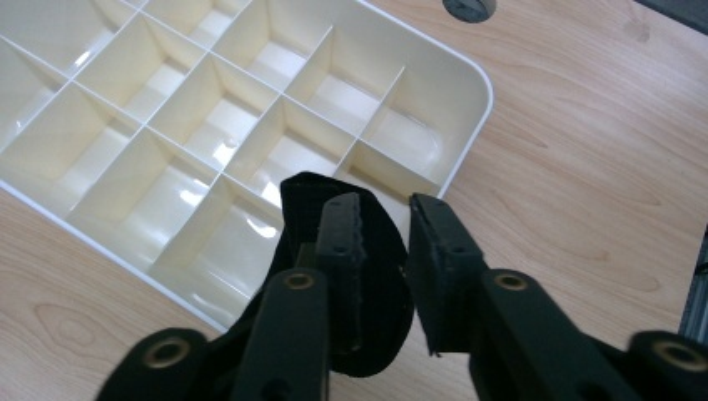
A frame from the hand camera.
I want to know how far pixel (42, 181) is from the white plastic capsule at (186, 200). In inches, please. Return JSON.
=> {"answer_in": null}
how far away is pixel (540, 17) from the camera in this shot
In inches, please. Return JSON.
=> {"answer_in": 12.6}
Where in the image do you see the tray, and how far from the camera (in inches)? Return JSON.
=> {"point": [476, 92], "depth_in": 8.7}
